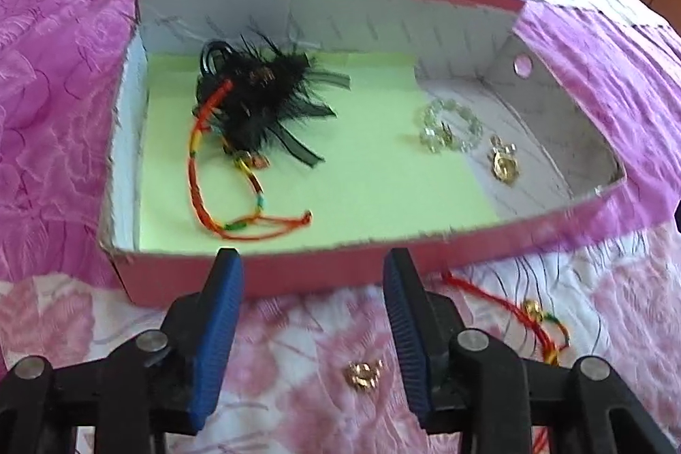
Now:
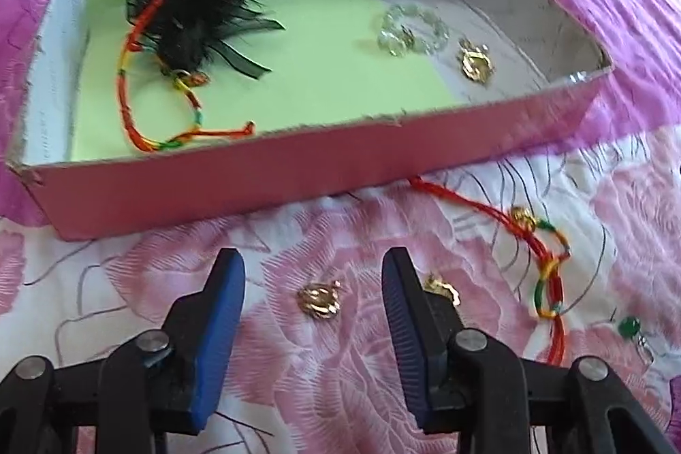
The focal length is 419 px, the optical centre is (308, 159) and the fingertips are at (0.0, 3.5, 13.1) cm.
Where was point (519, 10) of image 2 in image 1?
[547, 112]
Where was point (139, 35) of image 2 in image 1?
[209, 116]
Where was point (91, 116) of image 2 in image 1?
[157, 186]
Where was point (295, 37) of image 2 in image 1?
[345, 126]
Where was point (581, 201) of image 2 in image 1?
[583, 295]
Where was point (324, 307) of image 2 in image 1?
[365, 380]
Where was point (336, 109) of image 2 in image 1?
[381, 203]
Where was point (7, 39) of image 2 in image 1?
[64, 85]
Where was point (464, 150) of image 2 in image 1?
[488, 248]
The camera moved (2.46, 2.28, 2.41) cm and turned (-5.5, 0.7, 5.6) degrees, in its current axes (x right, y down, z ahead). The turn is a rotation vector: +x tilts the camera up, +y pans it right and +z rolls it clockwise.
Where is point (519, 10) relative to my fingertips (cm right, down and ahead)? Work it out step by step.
Match in image 1: (547, 112)
Lens distortion: too large to triangulate
Estimated depth ≈ 24.4 cm
Right of the camera ≈ 14.2 cm
Down from the camera ≈ -10.0 cm
Offset = (right, down, depth) − fingertips = (14.2, -10.0, 24.4) − (0.0, 3.5, 13.1) = (14.2, -13.5, 11.3) cm
Would closing now pinch that exact spot? no
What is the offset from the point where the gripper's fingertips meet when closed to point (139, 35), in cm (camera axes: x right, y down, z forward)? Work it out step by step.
Match in image 1: (209, 116)
Lens distortion: too large to triangulate
Estimated depth ≈ 18.8 cm
Right of the camera ≈ -8.3 cm
Down from the camera ≈ -6.1 cm
Offset = (right, down, depth) − fingertips = (-8.3, -6.1, 18.8) − (0.0, 3.5, 13.1) = (-8.3, -9.6, 5.7) cm
Would closing now pinch that exact spot? no
